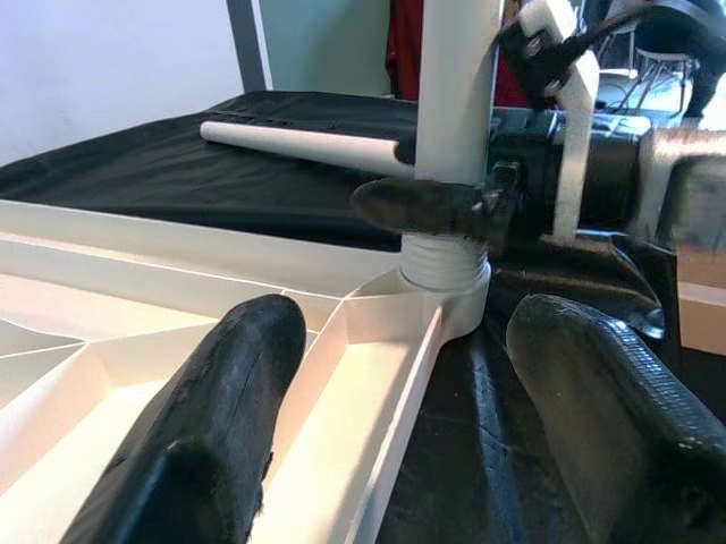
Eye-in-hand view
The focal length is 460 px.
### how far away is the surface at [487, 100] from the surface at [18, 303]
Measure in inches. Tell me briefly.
Roughly 12.0 inches.

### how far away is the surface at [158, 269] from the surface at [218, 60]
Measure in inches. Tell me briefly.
Roughly 27.7 inches.

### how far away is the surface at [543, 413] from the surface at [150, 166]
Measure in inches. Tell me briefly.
Roughly 22.1 inches.

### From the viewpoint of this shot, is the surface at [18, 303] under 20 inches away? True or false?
true

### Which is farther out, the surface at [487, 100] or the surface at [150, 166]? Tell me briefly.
Farther: the surface at [150, 166]

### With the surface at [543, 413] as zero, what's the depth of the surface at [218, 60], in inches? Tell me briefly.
The surface at [218, 60] is 29.2 inches farther back.

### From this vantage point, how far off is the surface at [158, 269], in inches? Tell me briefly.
Approximately 10.4 inches.

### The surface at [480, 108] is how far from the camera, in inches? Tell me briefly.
It's 7.5 inches away.

